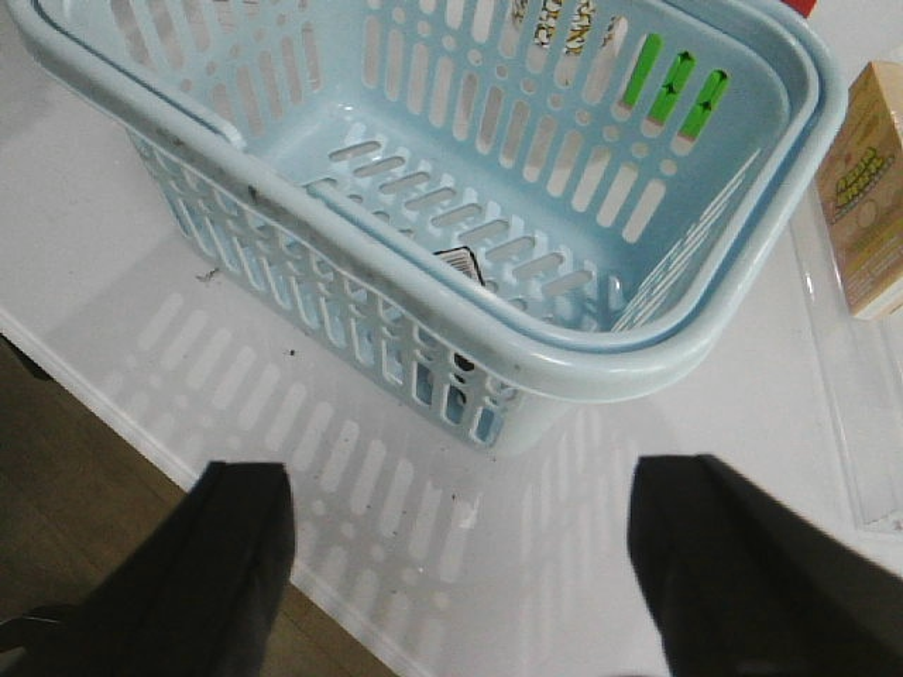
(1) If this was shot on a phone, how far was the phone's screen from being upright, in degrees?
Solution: roughly 61°
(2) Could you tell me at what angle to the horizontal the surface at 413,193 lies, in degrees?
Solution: roughly 1°
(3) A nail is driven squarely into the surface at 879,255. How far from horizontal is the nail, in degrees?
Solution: roughly 0°
